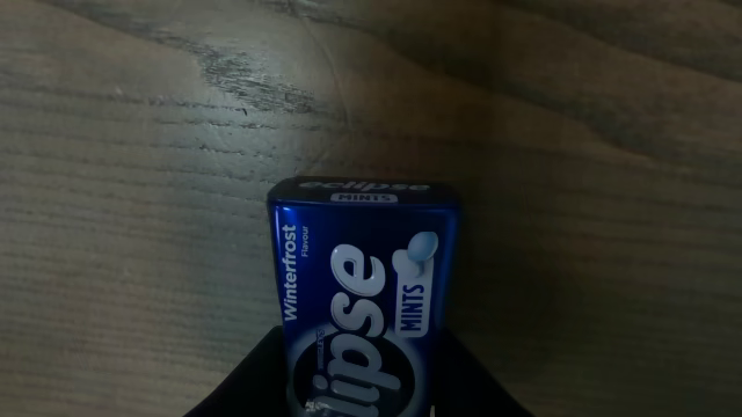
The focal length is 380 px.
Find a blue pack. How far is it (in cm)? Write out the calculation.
Position in the image: (364, 232)
Edges: (278, 297), (444, 297)
Size in the image = 444 - 278 = 166 px
Real size ≈ 3.3 cm
Depth = focal length * real size / size in the image = 380 * 3.3 / 166 = 7.6 cm
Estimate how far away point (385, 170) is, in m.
0.094
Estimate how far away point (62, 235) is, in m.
0.102
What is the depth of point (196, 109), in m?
0.091
